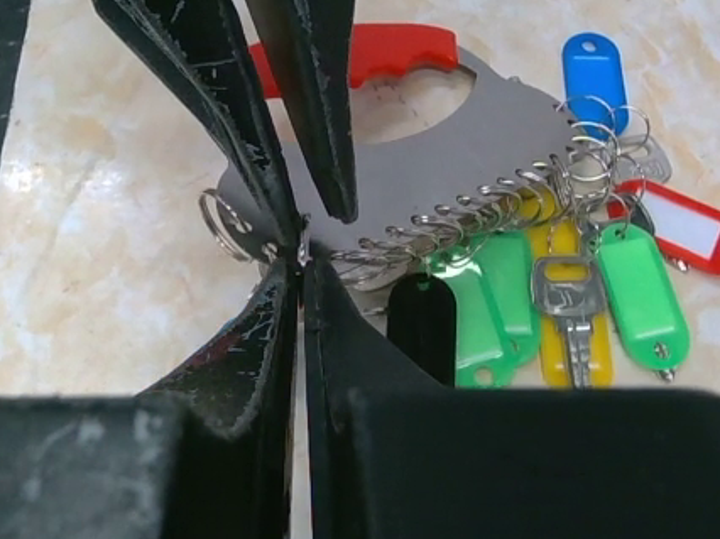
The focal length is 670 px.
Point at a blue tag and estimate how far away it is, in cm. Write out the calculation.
Position in the image: (589, 54)
Endpoints: (565, 88), (622, 81)
Span in the image = sqrt((622 - 565)^2 + (88 - 81)^2) = 57 px
Physical span: about 2.3 cm
Distance from the camera = focal length * physical span / span in the image = 670 * 2.3 / 57 = 27.0 cm
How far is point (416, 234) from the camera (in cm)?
18.8
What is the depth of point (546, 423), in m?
0.033
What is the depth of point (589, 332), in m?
0.211
